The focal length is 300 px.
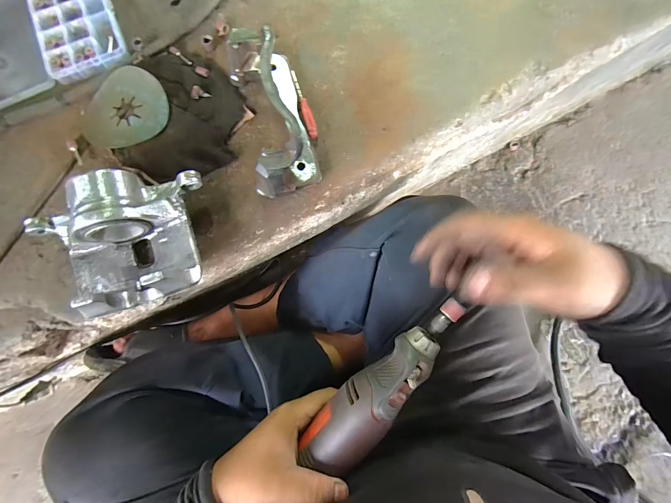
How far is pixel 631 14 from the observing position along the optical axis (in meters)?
0.410

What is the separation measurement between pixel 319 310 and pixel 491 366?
21.4 cm

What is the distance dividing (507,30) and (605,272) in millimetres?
382

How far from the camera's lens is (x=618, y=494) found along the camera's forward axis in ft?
0.907

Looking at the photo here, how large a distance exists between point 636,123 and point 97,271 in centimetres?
98.6

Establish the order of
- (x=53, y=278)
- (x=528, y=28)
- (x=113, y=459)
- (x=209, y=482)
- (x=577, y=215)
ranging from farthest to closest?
(x=577, y=215) > (x=528, y=28) > (x=53, y=278) > (x=113, y=459) > (x=209, y=482)

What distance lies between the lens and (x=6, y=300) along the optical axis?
34.4cm

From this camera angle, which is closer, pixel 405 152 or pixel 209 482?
pixel 209 482

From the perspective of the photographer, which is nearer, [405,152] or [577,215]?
[405,152]

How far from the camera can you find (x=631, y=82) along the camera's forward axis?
653 millimetres

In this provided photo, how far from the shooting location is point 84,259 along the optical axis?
31.7 cm

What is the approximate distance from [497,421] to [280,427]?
0.715 feet

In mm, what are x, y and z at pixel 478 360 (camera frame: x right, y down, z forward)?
(147, 112, 315)

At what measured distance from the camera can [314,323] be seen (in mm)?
429

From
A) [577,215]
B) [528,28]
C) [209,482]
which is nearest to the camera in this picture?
[209,482]

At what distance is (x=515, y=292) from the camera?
185 millimetres

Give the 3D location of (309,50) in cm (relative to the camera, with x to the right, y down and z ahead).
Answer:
(-3.4, -26.6, 40.3)

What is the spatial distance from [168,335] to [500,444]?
0.452 m

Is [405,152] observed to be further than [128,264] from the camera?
Yes

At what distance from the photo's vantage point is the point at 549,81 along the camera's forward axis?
402mm

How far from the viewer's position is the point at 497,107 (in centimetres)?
38.8

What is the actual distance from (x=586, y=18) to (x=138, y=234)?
2.058 ft

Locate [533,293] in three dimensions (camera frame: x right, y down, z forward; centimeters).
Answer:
(11.9, 2.5, 18.4)
